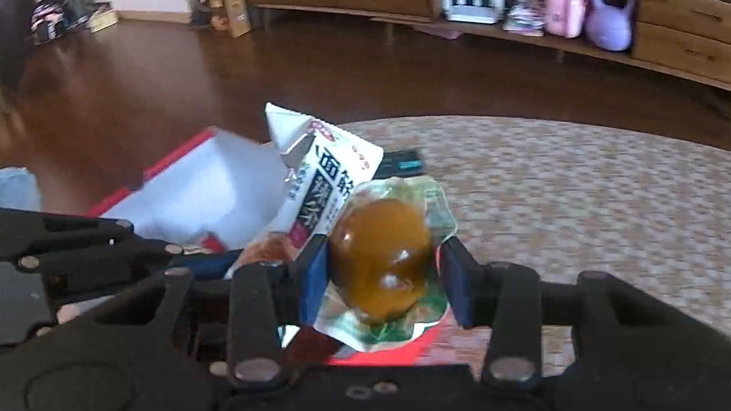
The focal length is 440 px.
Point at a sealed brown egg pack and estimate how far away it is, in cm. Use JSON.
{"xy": [382, 260], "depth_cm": 12.5}
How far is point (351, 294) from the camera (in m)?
0.126
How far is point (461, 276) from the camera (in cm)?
10.5
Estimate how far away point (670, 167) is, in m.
0.451
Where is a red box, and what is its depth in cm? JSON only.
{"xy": [176, 196], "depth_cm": 40.9}
